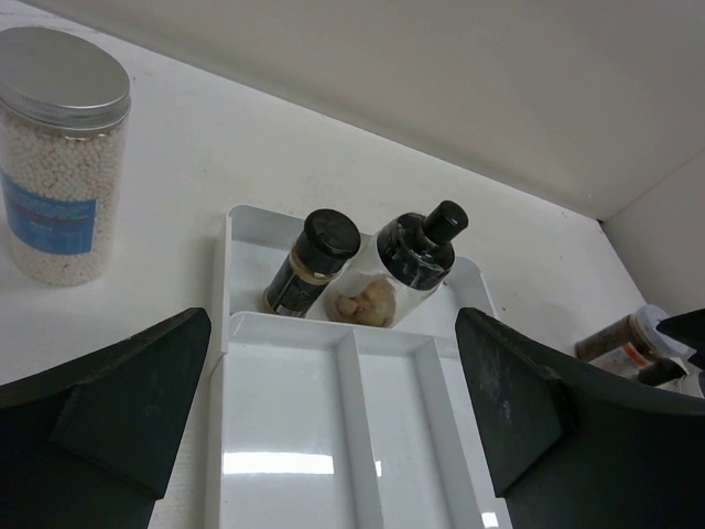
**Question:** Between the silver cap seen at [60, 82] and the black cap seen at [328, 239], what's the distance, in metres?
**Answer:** 0.161 m

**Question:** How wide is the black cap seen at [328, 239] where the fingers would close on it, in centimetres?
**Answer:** 4.4 cm

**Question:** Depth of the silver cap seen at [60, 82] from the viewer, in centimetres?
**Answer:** 19.5 cm

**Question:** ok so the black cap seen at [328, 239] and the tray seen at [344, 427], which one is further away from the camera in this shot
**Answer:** The tray

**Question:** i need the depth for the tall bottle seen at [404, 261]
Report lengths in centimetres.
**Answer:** 30.8 cm

